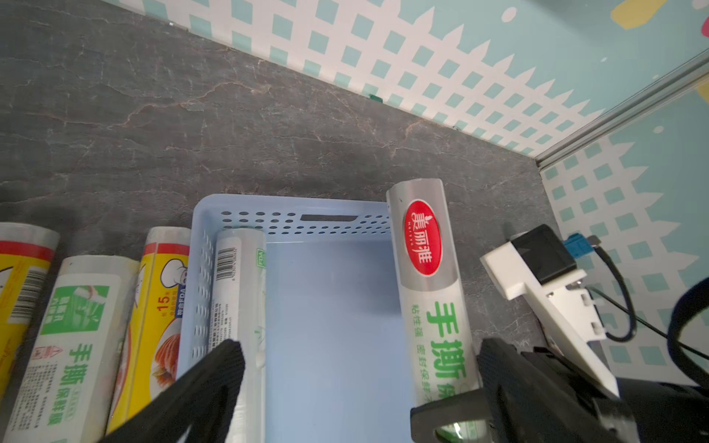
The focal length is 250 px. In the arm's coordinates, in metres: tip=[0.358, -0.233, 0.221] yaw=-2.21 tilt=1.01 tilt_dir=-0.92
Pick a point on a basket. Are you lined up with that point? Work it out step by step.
Basket: pixel (338, 370)
Going straight down, the gripper lands at: (279, 354)
Gap right in the picture ≈ 0.067 m
Gap up in the picture ≈ -0.014 m
Picture right, in the arm's axes = (cos(yaw), sin(yaw)) = (cos(-2.21), sin(-2.21)) = (-0.597, -0.803)
Picture up, in the arm's axes = (-sin(yaw), cos(yaw)) = (0.803, -0.597)
Move = gap right · picture right + gap up · picture up = 0.067 · (-0.597, -0.803) + (-0.014) · (0.803, -0.597) = (-0.051, -0.045) m
New position = tip + move = (0.358, -0.233) + (-0.051, -0.045) = (0.307, -0.278) m
Distance to move = √((-0.051)² + (-0.045)²) = 0.068 m
Lined up (within 0.02 m)? 0.068 ≥ 0.02, so no
